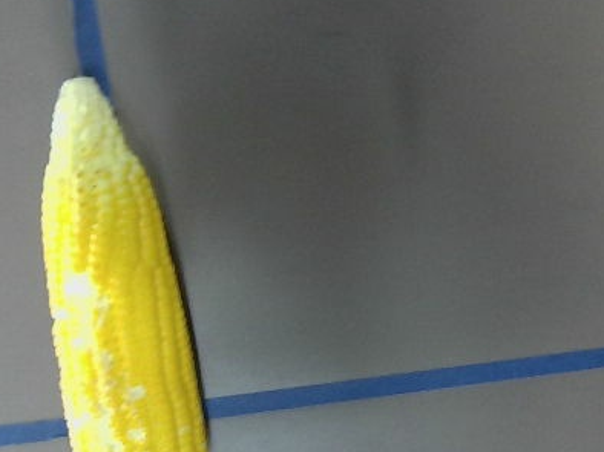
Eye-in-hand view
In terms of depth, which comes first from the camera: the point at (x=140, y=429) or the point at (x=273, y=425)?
the point at (x=140, y=429)

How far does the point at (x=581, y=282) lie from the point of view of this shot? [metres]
approx. 0.319 meters

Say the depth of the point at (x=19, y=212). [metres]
approx. 0.287 meters

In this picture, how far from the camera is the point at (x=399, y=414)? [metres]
approx. 0.320 meters

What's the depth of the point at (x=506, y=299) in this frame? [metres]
approx. 0.317 meters

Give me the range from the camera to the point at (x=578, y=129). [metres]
approx. 0.308 meters

